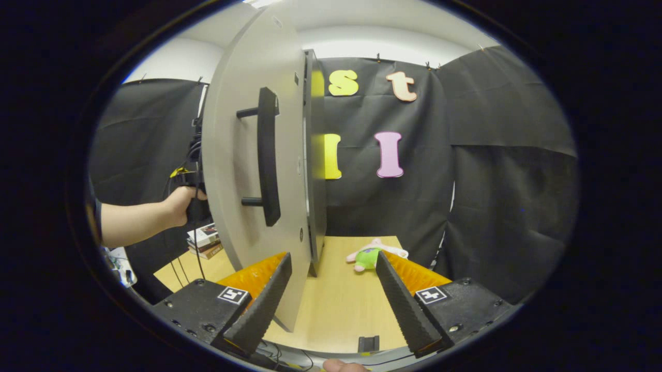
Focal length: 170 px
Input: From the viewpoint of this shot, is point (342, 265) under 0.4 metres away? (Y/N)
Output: N
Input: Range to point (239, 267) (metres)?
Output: Point (239, 267) is at a depth of 0.127 metres.
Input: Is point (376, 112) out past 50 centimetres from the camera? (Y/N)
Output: Y
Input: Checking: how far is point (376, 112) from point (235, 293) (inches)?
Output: The actual distance between point (376, 112) and point (235, 293) is close to 43.4 inches.
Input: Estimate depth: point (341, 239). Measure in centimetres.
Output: The estimated depth of point (341, 239) from the camera is 87.4 centimetres.
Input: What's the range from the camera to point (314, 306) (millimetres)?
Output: Point (314, 306) lies at roughly 410 millimetres from the camera.
